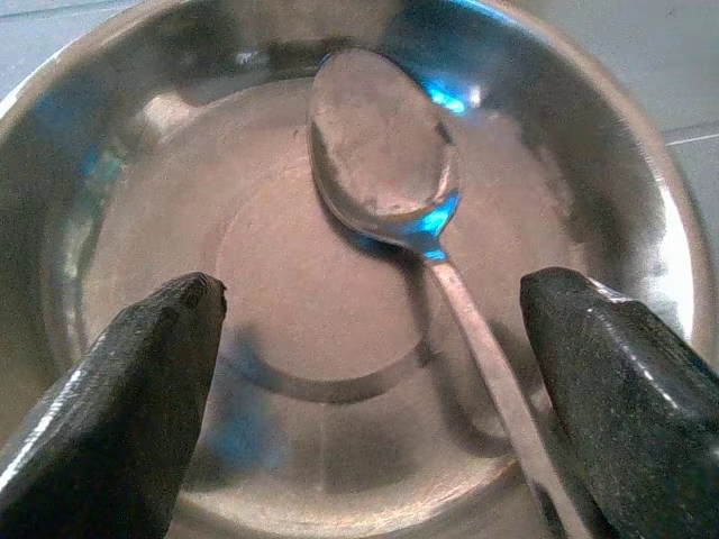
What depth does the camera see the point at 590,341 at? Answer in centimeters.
7.2 centimeters

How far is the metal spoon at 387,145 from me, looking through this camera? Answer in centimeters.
12.6 centimeters

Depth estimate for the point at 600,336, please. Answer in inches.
2.7 inches

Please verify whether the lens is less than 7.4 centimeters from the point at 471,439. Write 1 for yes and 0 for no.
0

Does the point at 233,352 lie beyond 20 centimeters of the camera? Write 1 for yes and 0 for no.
0

